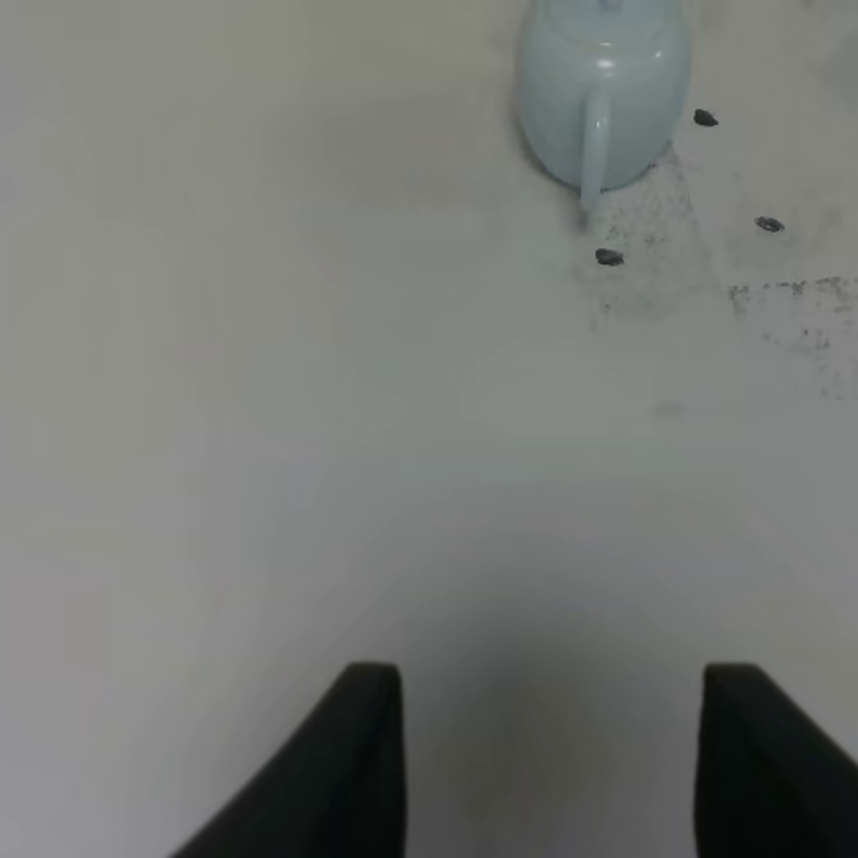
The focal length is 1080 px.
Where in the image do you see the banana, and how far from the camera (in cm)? not found
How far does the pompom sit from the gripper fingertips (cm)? pompom not found
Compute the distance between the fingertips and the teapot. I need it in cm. ~32.0 centimeters
